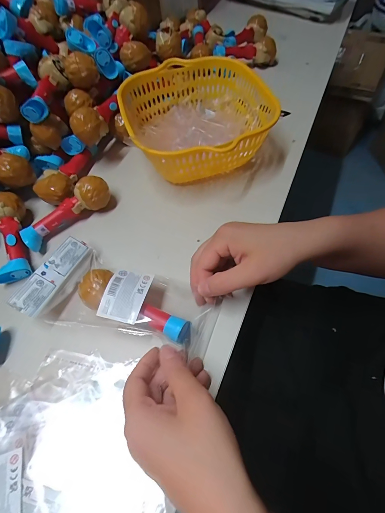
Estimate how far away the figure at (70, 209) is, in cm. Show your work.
Opposite edges: (21, 240), (107, 184)
Actual size ~ 13.3 cm
Size in the image = sqrt((107 - 21)**2 + (240 - 184)**2) = 103 px
Focal length ~ 270 px
Depth = focal length * actual size / size in the image = 270 * 13.3 / 103 = 34.9 cm
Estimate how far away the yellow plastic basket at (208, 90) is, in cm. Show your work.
Opposite edges: (120, 112), (281, 112)
Actual size ~ 23.3 cm
Size in the image = 281 - 120 = 161 px
Depth = focal length * actual size / size in the image = 270 * 23.3 / 161 = 39.1 cm
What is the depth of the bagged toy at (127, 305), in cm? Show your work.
Opposite edges: (32, 272), (212, 333)
Actual size ~ 20.3 cm
Size in the image = sqrt((212 - 32)**2 + (333 - 272)**2) = 190 px
Depth = focal length * actual size / size in the image = 270 * 20.3 / 190 = 28.8 cm
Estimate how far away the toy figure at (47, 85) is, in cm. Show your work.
Opposite edges: (47, 55), (41, 123)
Actual size ~ 9.5 cm
Size in the image = sqrt((47 - 41)**2 + (123 - 55)**2) = 68 px
Depth = focal length * actual size / size in the image = 270 * 9.5 / 68 = 37.7 cm
